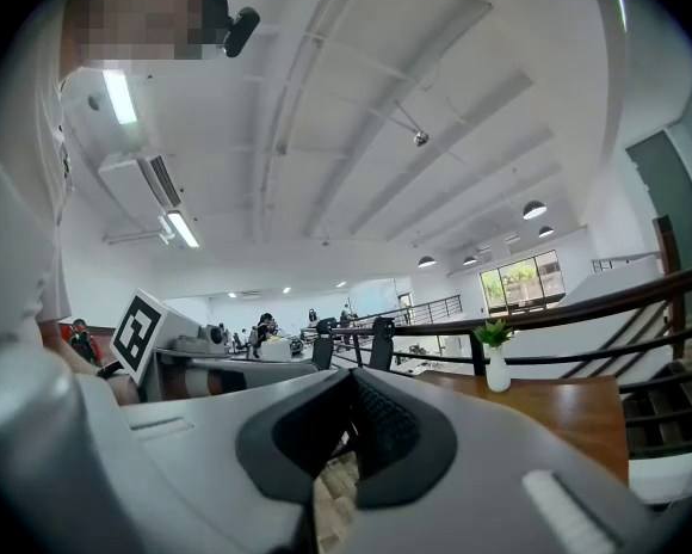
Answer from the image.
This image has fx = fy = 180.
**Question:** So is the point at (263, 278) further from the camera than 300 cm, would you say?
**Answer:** Yes.

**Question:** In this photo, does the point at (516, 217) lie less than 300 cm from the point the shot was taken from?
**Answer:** No.

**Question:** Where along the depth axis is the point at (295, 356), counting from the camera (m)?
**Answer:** Roughly 2.342 m from the viewpoint.

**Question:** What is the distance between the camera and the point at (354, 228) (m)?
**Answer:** About 5.425 m.

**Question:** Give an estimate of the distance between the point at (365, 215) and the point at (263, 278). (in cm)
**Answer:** Roughly 333.6 cm.

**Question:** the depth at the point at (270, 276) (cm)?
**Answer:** About 481.0 cm.

